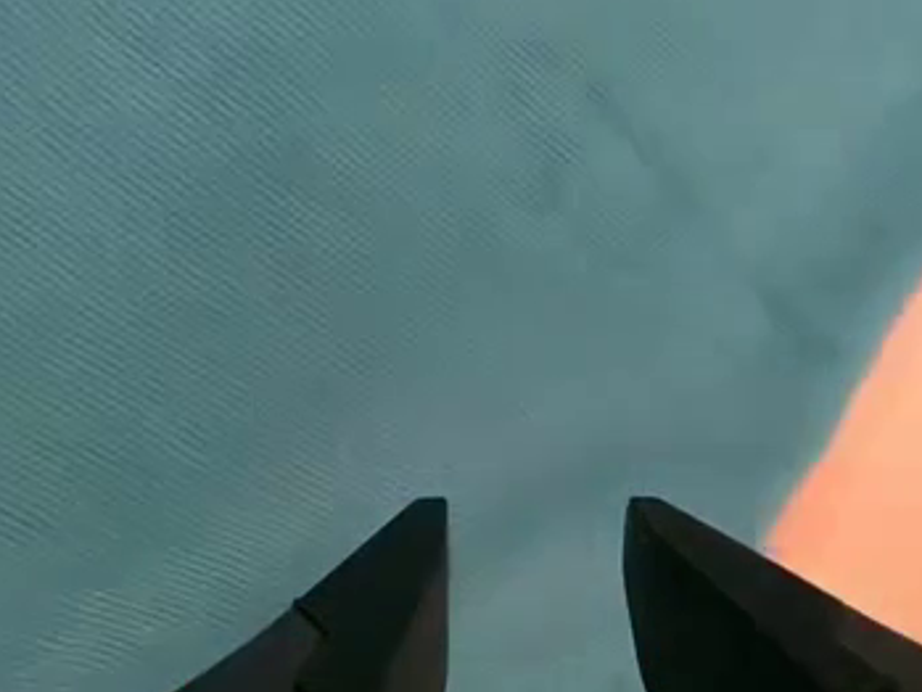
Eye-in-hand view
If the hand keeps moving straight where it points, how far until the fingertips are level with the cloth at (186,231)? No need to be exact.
3 centimetres
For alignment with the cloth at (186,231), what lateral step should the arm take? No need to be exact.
left 5 centimetres
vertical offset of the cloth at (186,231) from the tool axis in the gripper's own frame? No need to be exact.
up 4 centimetres
